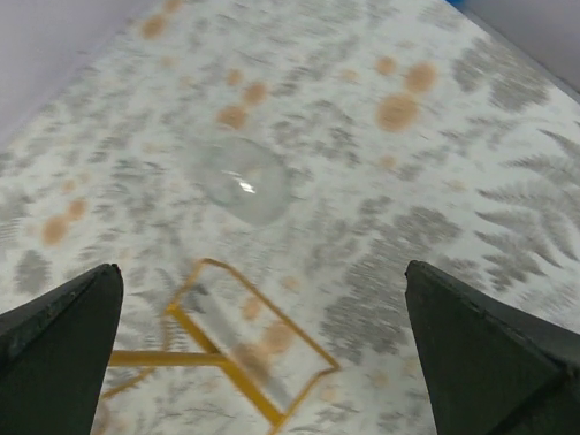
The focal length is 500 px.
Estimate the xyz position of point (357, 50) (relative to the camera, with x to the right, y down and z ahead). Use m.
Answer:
(0.069, -0.174, 0.519)

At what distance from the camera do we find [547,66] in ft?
1.49

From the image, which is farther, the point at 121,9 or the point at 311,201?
the point at 121,9

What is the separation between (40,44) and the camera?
0.63 metres

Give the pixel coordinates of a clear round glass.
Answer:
[245,181]

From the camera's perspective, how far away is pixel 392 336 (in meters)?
0.43

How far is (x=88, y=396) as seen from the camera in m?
0.12

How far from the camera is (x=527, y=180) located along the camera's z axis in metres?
0.42

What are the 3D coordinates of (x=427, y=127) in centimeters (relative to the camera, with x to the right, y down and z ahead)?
(12.7, -8.4, 46.9)

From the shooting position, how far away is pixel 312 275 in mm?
468

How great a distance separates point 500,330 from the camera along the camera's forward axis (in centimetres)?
9.4

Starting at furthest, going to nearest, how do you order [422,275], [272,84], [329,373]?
1. [272,84]
2. [329,373]
3. [422,275]

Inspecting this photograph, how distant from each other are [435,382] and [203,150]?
0.46 meters

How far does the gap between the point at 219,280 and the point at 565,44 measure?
379 millimetres

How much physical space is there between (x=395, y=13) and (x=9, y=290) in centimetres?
55.4

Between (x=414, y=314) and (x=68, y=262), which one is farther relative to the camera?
(x=68, y=262)

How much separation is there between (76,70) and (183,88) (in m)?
0.19

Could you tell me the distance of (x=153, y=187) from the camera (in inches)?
22.21
